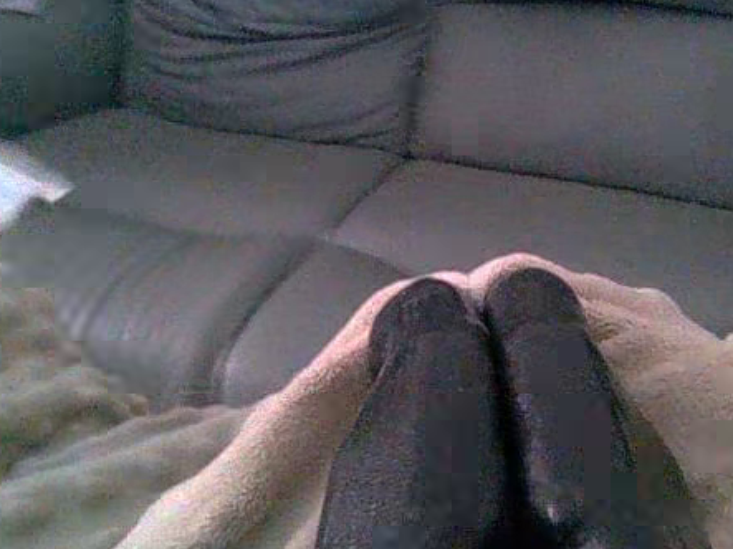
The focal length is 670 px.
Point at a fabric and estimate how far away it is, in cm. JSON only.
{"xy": [599, 95], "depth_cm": 92.1}
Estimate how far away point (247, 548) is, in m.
0.085
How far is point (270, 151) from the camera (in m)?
0.988
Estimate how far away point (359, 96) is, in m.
1.020
